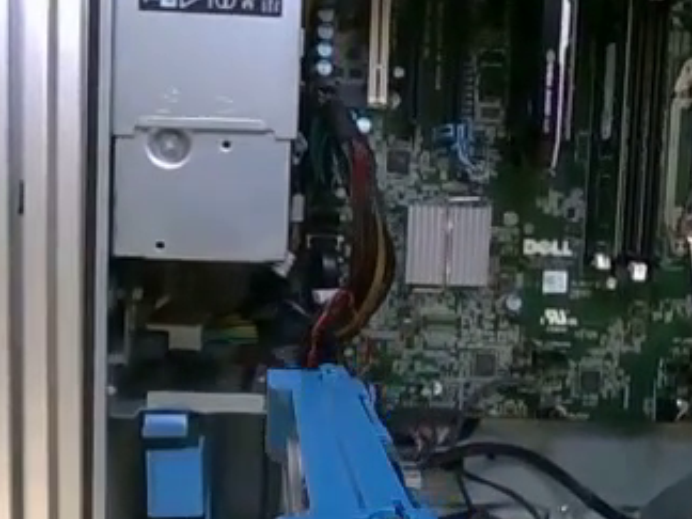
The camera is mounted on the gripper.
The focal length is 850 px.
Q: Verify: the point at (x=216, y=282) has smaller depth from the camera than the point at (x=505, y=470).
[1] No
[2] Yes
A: 2
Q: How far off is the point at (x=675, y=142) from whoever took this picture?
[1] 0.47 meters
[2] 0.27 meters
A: 1
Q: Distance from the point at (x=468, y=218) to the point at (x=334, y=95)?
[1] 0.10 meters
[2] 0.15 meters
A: 1
